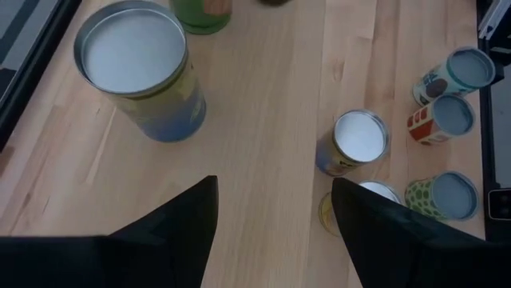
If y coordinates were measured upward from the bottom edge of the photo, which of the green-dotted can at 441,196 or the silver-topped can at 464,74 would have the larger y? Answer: The silver-topped can
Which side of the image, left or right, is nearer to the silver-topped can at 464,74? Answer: Right
